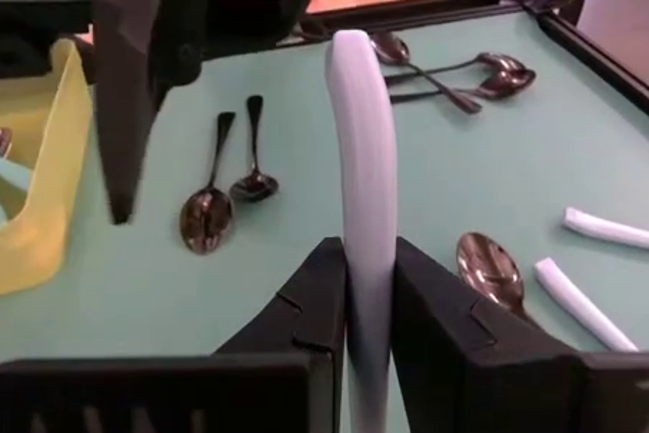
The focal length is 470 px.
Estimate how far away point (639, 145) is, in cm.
39.7
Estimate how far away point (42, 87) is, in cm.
46.7
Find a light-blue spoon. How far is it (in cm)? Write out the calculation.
Position in the image: (362, 156)
Opposite edges: (341, 238), (397, 234)
Size in the image = sqrt((397 - 341)^2 + (238 - 234)^2) = 56 px
Physical size: about 1.1 cm
Distance = focal length * physical size / size in the image = 470 * 1.1 / 56 = 9.2 cm
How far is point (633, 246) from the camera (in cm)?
32.2
